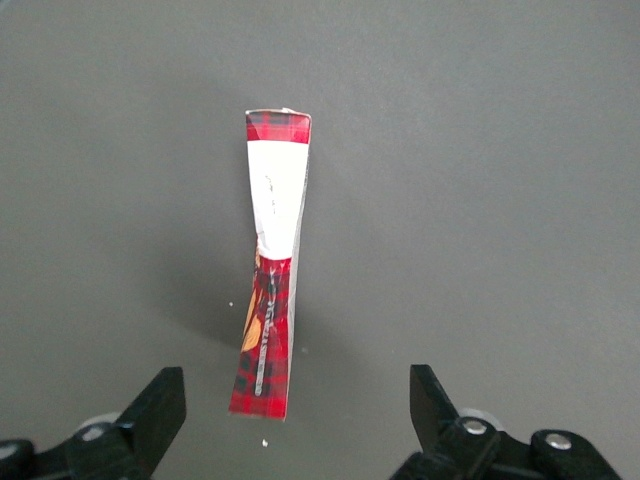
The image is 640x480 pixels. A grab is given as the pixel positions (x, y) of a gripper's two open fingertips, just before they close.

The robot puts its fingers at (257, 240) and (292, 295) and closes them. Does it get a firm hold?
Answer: No

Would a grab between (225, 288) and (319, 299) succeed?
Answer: Yes

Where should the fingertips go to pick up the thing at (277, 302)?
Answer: [[242, 264], [307, 271]]

